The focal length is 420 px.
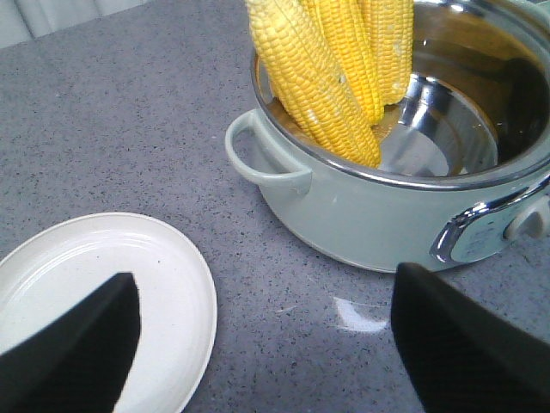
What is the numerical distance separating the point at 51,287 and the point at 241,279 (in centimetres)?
15.8

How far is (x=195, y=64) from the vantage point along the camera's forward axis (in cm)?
54.6

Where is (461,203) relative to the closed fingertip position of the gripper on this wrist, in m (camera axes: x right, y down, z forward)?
(0.121, -0.021, 0.145)

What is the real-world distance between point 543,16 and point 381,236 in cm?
22.3

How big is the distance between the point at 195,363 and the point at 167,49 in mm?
410

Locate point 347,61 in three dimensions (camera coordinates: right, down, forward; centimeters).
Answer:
(6.7, -10.3, 34.6)

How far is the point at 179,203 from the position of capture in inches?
16.45

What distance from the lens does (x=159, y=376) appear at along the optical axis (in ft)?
1.04

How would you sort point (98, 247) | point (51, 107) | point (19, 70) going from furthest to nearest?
point (19, 70), point (51, 107), point (98, 247)

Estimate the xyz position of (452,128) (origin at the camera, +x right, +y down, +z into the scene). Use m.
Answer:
(0.179, -0.057, 0.410)

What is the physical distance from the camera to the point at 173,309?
347mm

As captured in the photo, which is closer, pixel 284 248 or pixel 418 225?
pixel 418 225

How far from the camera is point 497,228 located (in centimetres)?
28.4

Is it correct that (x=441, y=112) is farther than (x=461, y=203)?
Yes

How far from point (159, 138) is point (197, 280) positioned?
0.618ft

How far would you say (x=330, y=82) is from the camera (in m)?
0.29

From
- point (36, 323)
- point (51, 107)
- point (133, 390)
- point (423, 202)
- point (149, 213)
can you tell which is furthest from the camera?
point (51, 107)

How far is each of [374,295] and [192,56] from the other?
37.9 cm

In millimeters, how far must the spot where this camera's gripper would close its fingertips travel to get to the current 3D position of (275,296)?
246

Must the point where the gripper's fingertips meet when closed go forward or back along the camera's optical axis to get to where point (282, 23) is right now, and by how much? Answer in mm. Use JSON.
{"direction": "forward", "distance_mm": 146}

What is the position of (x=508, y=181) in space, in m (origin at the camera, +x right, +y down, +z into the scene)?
(0.148, -0.004, 0.261)

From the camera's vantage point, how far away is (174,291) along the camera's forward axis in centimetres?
35.5

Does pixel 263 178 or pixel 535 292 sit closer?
pixel 263 178

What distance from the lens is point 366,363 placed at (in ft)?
1.07

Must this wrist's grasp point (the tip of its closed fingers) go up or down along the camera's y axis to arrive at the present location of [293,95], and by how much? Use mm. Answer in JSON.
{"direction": "up", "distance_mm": 94}

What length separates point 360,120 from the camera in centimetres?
31.8

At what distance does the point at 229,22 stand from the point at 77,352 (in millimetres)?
583
